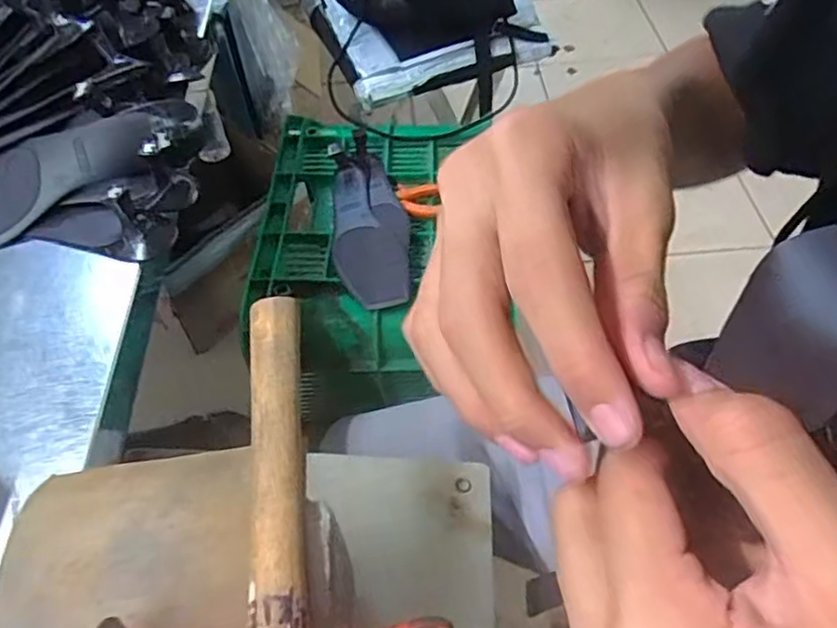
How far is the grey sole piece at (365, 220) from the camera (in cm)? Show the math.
Edges: (365, 131), (367, 310)
Real size ≈ 21.9 cm
Size in the image = √((367 − 365)² + (310 − 131)²) = 179 px
Focal length ≈ 650 px
Depth = focal length × real size / size in the image = 650 × 21.9 / 179 = 79.5 cm
